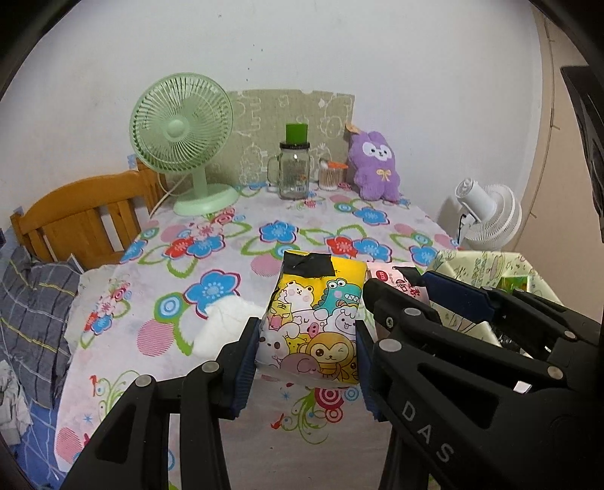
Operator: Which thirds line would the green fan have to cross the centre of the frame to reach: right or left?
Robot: right
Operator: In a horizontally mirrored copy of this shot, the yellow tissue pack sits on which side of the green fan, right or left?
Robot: left
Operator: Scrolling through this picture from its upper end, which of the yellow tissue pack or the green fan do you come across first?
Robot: the green fan
